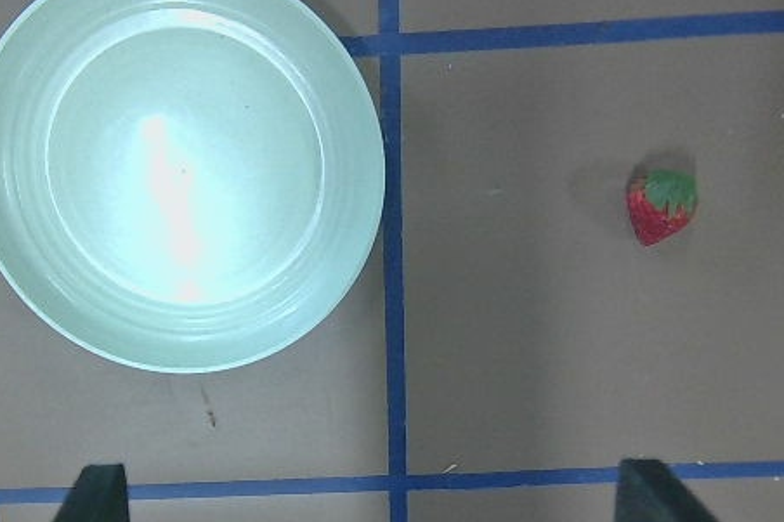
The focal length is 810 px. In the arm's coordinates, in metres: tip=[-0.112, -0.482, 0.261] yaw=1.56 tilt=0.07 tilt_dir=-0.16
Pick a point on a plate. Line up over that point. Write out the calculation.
Plate: at (177, 143)
Spot straight below the gripper: (352, 227)
Offset right in the image ≈ -0.083 m
Offset up in the image ≈ 0.040 m
Image right, in the arm's axes = (cos(yaw), sin(yaw)) = (cos(1.56), sin(1.56)) = (0.011, 1.000)
Image up, in the arm's axes = (-sin(yaw), cos(yaw)) = (-1.000, 0.011)
Move = offset right × image right + offset up × image up = -0.083 × (0.011, 1.000) + 0.040 × (-1.000, 0.011) = (-0.041, -0.083) m
New position = tip + move = (-0.112, -0.482) + (-0.041, -0.083) = (-0.153, -0.565) m
Distance to move = √((-0.041)² + (-0.083)²) = 0.093 m
Lined up already (within 0.02 m)? 0.093 ≥ 0.02, so no
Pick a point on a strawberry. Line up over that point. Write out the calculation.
Strawberry: at (663, 200)
Spot straight below the gripper: (352, 227)
Offset right in the image ≈ 0.144 m
Offset up in the image ≈ 0.013 m
Image right, in the arm's axes = (cos(yaw), sin(yaw)) = (cos(1.56), sin(1.56)) = (0.011, 1.000)
Image up, in the arm's axes = (-sin(yaw), cos(yaw)) = (-1.000, 0.011)
Move = offset right × image right + offset up × image up = 0.144 × (0.011, 1.000) + 0.013 × (-1.000, 0.011) = (-0.011, 0.144) m
New position = tip + move = (-0.112, -0.482) + (-0.011, 0.144) = (-0.123, -0.338) m
Distance to move = √((-0.011)² + 0.144²) = 0.144 m
Lined up already (within 0.02 m)? 0.144 ≥ 0.02, so no
